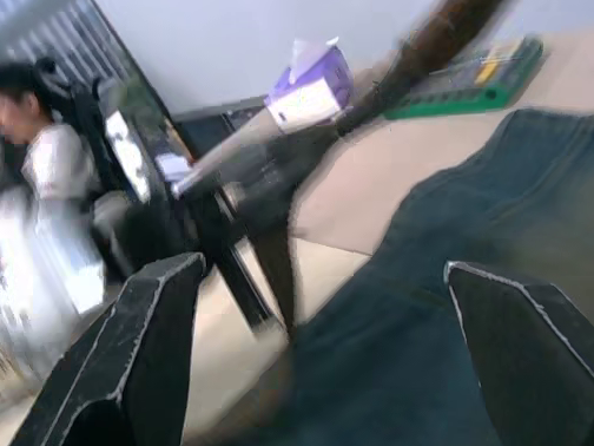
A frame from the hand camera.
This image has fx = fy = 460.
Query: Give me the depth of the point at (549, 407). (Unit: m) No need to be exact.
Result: 0.07 m
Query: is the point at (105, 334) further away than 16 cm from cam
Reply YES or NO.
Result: NO
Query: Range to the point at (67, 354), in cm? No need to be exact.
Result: 7 cm
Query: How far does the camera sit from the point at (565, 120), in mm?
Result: 381 mm
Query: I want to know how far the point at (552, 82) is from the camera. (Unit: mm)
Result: 448 mm
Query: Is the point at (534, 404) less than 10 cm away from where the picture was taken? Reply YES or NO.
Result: YES
